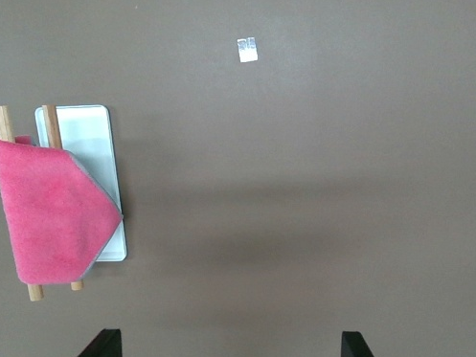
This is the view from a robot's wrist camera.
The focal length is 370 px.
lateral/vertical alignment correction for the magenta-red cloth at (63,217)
23.1 centimeters to the left and 1.1 centimeters up
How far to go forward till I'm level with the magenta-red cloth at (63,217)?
29.7 centimeters
